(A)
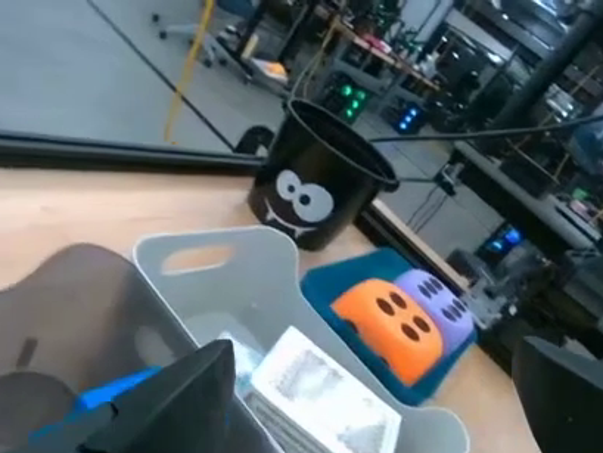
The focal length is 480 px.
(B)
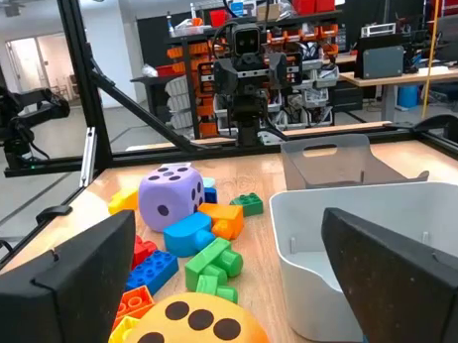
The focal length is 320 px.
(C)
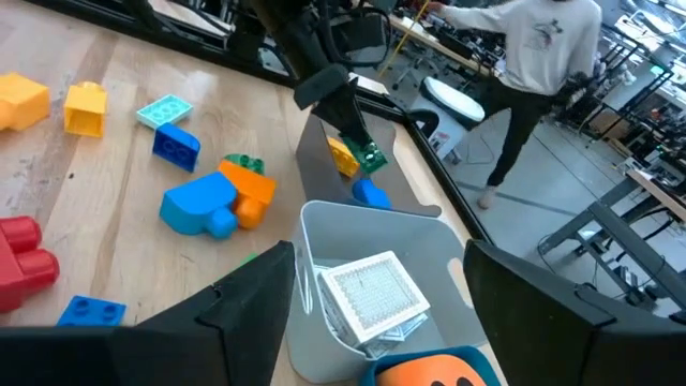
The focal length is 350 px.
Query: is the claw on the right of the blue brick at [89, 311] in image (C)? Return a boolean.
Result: true
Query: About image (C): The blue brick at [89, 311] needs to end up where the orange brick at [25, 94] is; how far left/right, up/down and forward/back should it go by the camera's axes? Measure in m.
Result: left by 0.117 / up by 0.165 / forward by 0.081
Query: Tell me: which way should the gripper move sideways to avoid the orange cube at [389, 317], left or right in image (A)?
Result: left
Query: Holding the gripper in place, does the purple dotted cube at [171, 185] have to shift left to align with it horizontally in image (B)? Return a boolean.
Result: false
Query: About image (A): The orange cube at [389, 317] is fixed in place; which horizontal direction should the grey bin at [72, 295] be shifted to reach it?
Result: right
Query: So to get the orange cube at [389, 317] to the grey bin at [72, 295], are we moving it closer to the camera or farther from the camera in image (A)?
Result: closer
